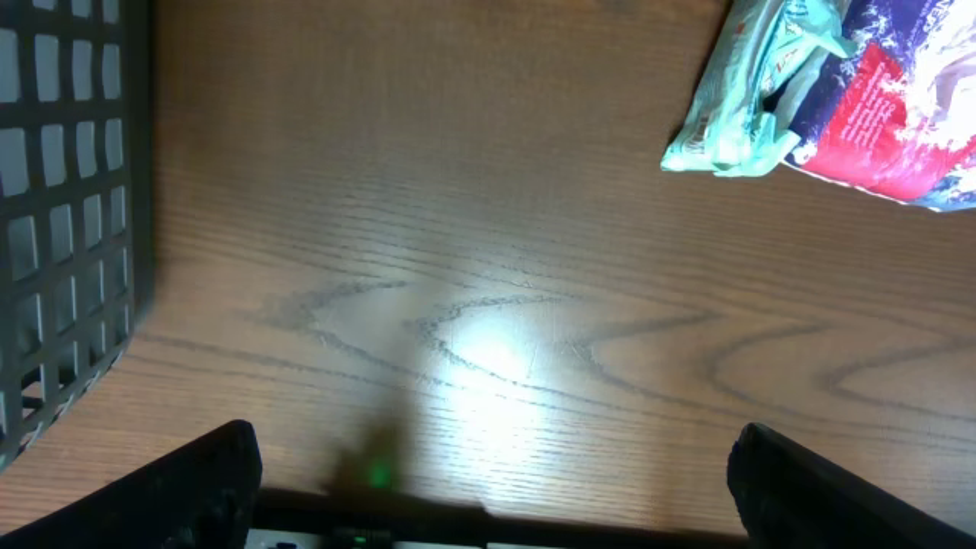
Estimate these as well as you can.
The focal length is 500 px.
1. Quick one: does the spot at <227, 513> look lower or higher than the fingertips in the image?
Lower.
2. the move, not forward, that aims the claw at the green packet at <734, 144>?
Right by 0.128 m, then up by 0.020 m.
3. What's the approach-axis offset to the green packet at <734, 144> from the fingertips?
0.193 m.
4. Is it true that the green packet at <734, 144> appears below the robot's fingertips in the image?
No.
